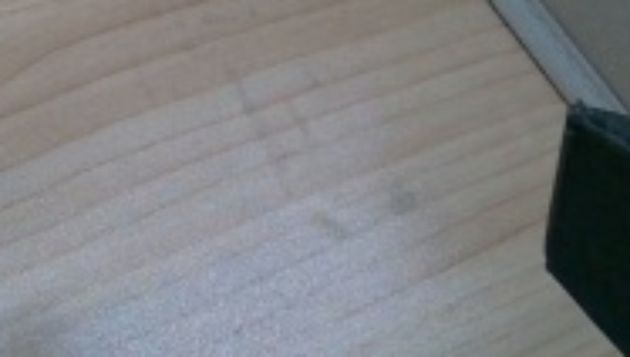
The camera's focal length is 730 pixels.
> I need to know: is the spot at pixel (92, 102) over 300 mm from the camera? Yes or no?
No
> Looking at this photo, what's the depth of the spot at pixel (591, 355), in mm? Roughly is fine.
Somewhere near 147 mm.
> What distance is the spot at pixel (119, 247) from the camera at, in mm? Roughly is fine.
Its depth is about 135 mm.
